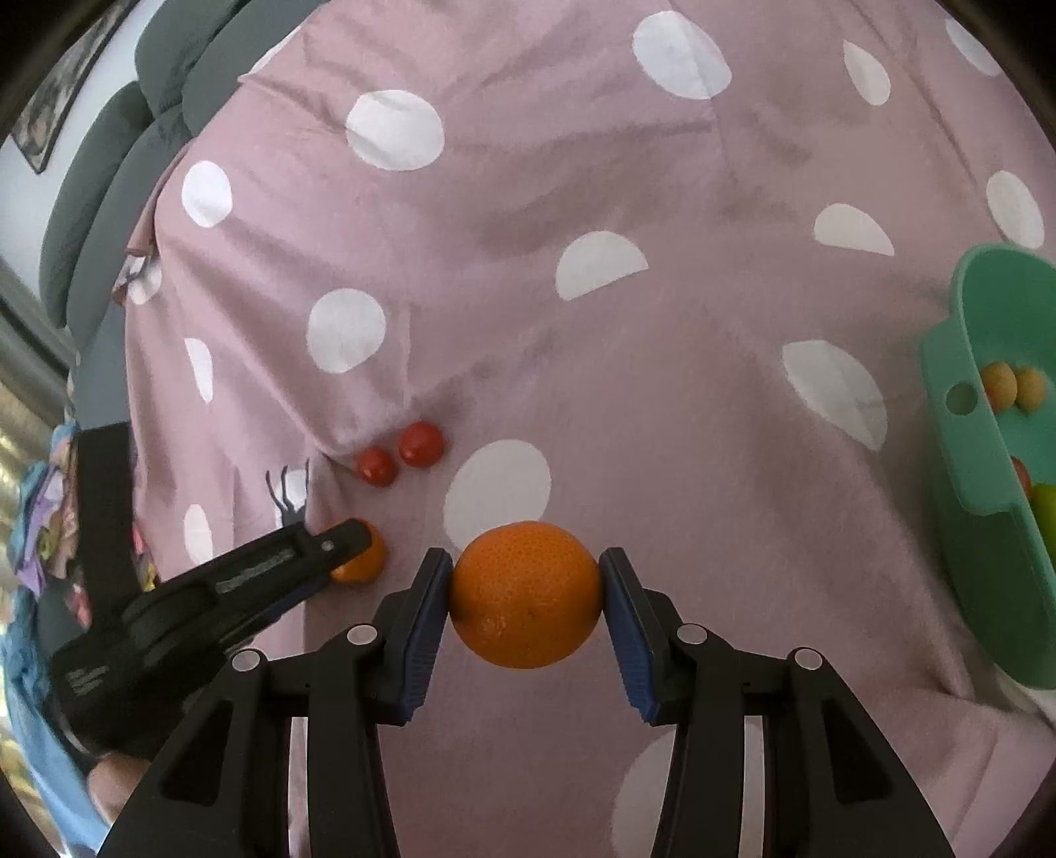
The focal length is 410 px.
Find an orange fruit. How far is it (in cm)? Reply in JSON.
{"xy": [526, 585], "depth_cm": 9.3}
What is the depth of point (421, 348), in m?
0.27
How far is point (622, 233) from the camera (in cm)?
25.4
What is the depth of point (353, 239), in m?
0.25
